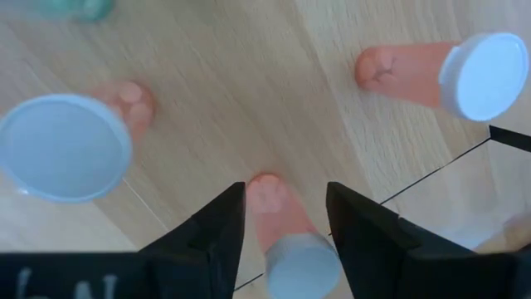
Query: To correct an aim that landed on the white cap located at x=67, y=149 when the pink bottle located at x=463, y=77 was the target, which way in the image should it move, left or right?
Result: right
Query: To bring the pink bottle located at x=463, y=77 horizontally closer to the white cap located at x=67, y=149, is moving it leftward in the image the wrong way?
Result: no
